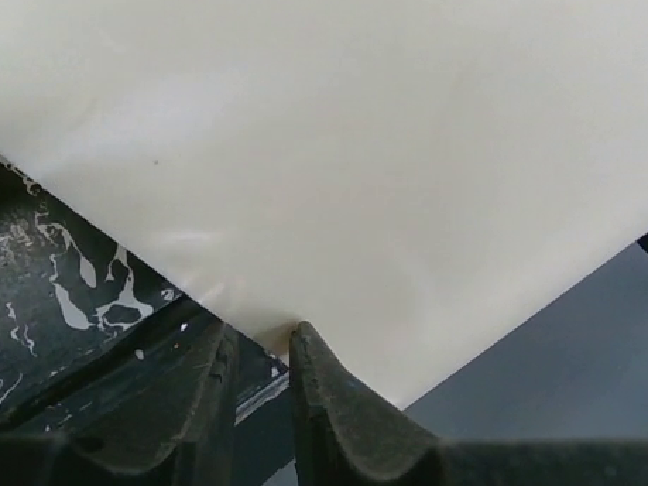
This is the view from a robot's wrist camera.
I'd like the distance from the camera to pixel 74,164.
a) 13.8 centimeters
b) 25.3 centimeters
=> a
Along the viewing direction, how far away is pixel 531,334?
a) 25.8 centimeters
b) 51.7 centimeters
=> b
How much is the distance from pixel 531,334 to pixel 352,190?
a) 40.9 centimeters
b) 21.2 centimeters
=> a
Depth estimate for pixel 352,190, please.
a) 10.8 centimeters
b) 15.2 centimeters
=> b
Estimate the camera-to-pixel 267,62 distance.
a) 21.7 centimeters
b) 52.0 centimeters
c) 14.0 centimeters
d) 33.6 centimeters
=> c
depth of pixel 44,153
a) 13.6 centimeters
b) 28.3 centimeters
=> a
